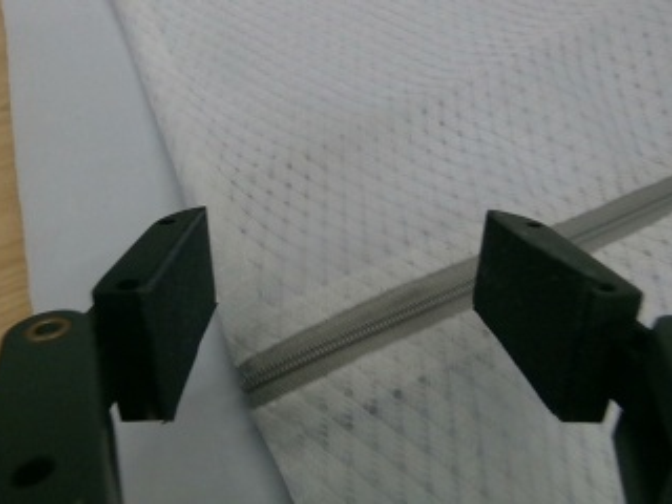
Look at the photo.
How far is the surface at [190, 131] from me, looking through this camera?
15.8 centimetres
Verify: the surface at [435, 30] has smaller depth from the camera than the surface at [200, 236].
nope
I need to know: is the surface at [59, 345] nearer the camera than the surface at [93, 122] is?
yep
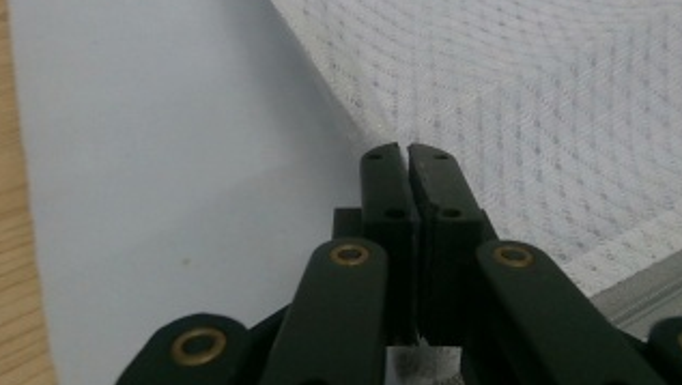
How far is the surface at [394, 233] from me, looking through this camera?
8.1 centimetres
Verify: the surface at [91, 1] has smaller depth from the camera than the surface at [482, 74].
nope
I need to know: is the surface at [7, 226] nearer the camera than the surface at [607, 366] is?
nope
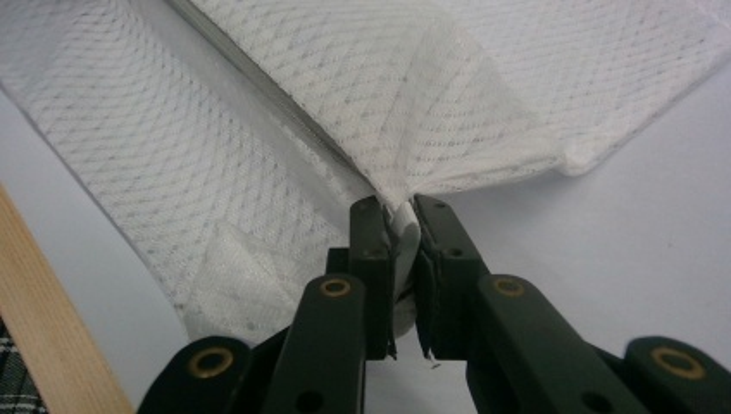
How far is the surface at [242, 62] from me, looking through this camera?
15.8 centimetres
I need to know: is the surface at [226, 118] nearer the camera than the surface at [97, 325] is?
nope
